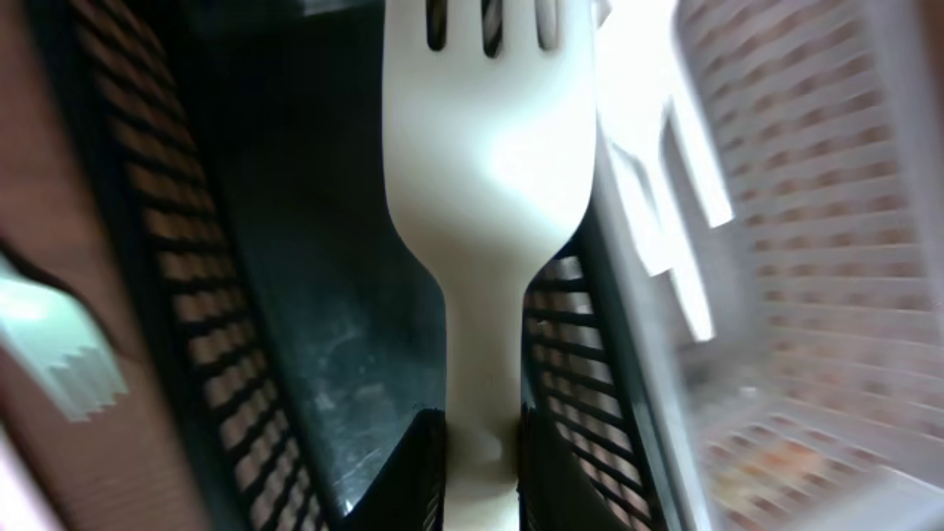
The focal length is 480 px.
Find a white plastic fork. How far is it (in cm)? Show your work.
Location: (53, 339)
Endpoints: (20, 362), (82, 305)
Size in the image = √((82 − 20)² + (362 − 305)²) = 84 px
Physical size ≈ 2.9 cm
Depth = focal length × physical size ÷ size in the image = 480 × 2.9 ÷ 84 = 16.6 cm
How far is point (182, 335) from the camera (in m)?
0.13
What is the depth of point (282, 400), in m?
0.18
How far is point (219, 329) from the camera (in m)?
0.15
